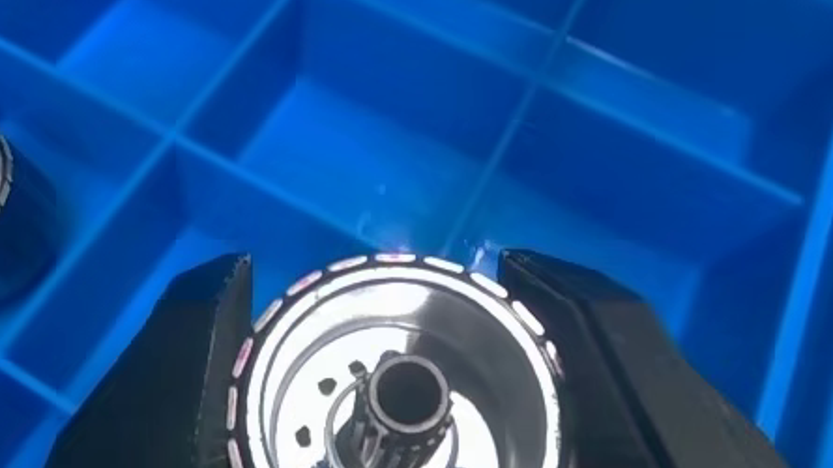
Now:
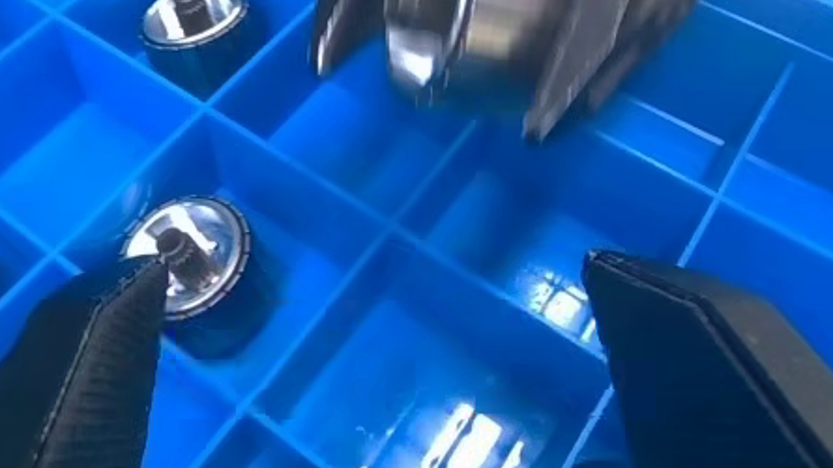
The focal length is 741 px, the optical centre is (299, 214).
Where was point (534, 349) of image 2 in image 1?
hidden
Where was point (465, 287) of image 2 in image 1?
[260, 198]
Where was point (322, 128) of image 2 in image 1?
[116, 42]
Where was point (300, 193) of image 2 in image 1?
[76, 111]
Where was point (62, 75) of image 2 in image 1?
out of view
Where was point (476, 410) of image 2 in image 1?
hidden
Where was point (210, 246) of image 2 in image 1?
out of view
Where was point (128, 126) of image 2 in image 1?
out of view
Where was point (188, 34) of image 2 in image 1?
out of view
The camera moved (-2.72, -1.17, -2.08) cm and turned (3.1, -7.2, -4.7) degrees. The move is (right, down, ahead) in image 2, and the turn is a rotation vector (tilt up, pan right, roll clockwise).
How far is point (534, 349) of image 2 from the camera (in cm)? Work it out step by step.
Same point in image 1: hidden, so can't triangulate
Depth by eye ≈ 16.7 cm
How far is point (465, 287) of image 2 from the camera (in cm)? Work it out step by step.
Same point in image 1: (260, 198)
Lens distortion: small
With the camera's turn undone = (260, 198) rotated by (-3.1, 7.2, 4.7) degrees = (353, 239)
Disparity in x = 353 - 465 = -112 px
Pixels from centre = 353 - 299 = 54 px
Depth = (focal length · move right - pixels from centre · move ahead) / disparity = (741 · (-2.72) - 54 · (-2.08)) / (-112) = (-2015.52 - (-112.32)) / (-112) = -1903.2 / (-112) = 17.0 cm
